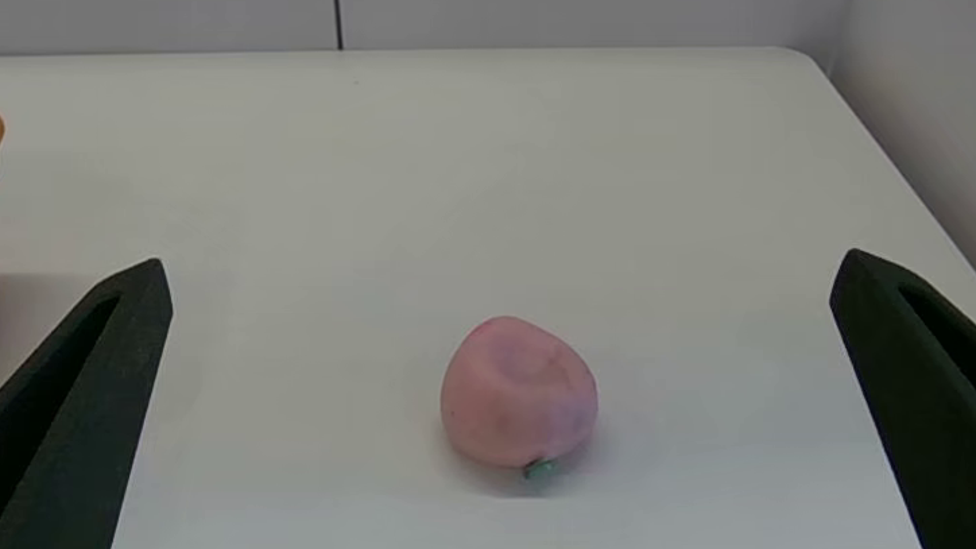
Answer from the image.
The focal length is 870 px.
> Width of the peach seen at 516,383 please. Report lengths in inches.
Roughly 2.3 in.
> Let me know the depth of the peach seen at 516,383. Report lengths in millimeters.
Roughly 316 mm.
